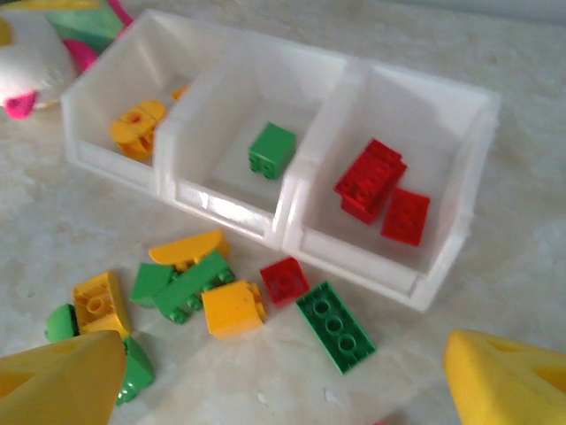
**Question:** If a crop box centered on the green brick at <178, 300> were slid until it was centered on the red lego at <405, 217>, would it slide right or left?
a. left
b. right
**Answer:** b

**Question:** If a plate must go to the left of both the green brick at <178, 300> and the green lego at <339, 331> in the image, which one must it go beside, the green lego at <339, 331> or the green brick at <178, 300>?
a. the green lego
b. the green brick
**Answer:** b

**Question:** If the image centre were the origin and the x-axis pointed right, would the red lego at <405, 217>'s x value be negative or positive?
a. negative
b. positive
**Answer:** b

